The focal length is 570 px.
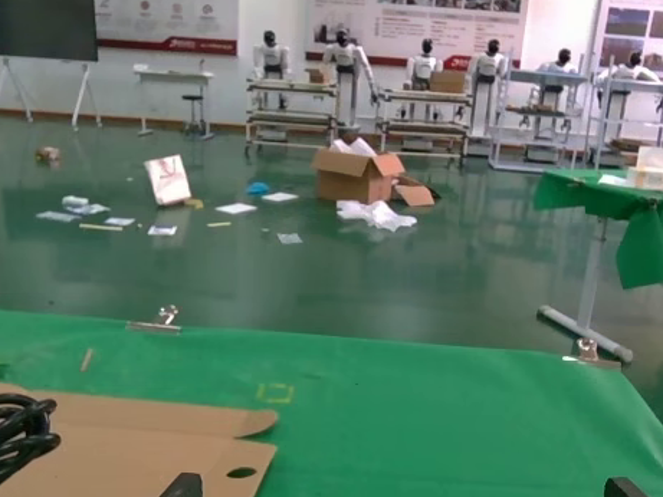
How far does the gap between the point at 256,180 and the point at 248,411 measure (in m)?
4.376

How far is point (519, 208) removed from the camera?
4.560 metres

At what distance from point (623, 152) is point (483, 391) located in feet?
18.481

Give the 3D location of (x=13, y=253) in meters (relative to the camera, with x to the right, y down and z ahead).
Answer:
(-1.703, 0.027, 3.124)

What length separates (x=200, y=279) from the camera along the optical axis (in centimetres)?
290.3

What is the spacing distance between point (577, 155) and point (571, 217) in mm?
1559

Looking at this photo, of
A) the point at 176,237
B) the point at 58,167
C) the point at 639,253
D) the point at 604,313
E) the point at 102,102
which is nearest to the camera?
the point at 639,253

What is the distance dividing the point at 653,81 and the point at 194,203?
4.300 m

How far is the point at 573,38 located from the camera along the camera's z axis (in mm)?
5455

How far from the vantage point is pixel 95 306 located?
2.616 m

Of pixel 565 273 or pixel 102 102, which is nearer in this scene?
pixel 565 273

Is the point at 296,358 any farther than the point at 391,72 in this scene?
No

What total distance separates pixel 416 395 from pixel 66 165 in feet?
16.106

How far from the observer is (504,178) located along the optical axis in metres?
5.468

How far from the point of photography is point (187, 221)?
3.755 m

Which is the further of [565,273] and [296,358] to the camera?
[565,273]

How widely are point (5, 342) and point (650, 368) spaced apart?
7.606ft

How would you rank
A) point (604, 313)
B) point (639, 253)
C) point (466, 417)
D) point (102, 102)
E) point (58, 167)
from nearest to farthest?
point (466, 417) → point (639, 253) → point (604, 313) → point (58, 167) → point (102, 102)

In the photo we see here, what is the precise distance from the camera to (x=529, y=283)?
10.259ft

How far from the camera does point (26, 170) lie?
4670 millimetres

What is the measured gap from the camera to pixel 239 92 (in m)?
5.976

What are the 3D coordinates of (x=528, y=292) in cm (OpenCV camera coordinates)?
(107.8, 24.0, 301.7)

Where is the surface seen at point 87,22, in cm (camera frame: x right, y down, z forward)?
(-249.3, -231.7, 589.7)
